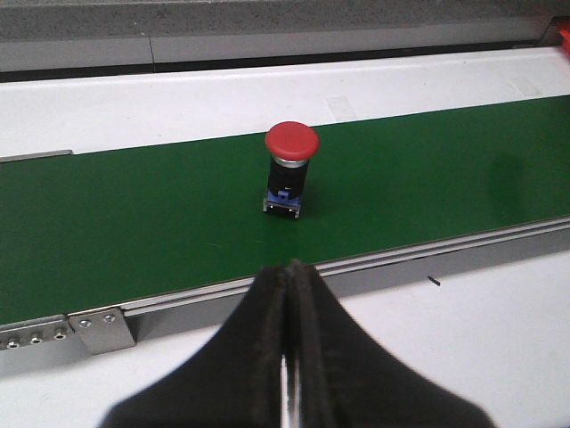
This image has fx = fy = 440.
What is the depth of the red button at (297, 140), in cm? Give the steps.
Real size ≈ 3.7 cm
Opposite edges: (265, 140), (319, 140)
Apparent size = 319 - 265 = 54 px
Distance from the camera = focal length * real size / apparent size = 440 * 3.7 / 54 = 30.1 cm
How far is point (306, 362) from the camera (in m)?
0.076
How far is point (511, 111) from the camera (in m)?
0.469
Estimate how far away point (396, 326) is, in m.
0.381
